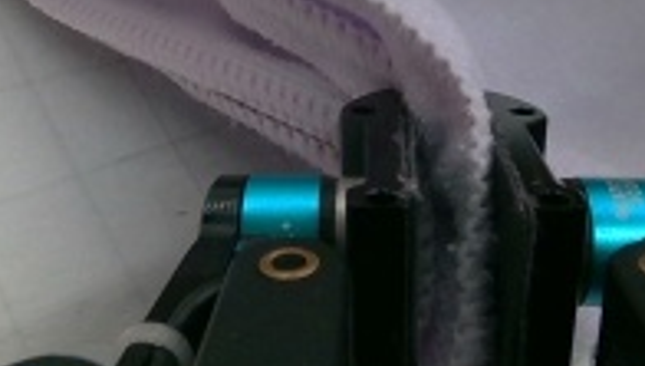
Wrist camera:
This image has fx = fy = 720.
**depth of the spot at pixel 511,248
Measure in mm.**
82 millimetres

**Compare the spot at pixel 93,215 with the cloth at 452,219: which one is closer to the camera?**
The cloth at 452,219

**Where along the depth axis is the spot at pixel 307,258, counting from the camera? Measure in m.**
0.072 metres

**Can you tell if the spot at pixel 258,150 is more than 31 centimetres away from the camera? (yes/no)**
No

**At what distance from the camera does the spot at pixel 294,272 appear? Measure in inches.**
2.7 inches

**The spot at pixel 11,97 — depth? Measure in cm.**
14.5 centimetres

